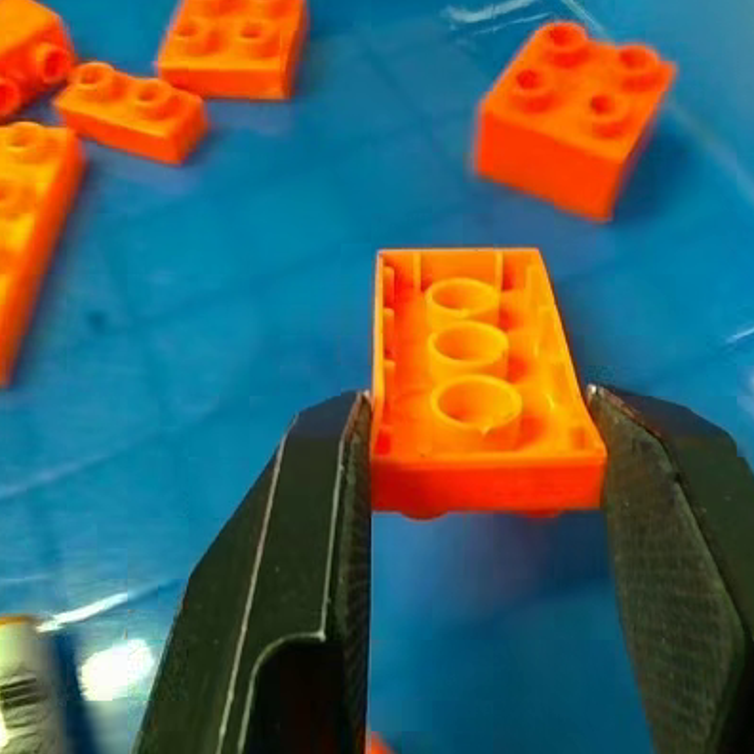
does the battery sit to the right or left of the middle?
Left.
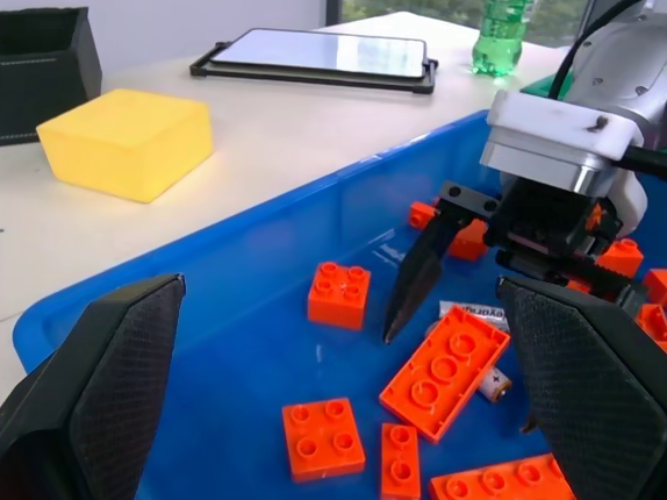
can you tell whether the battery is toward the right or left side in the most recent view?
Right.
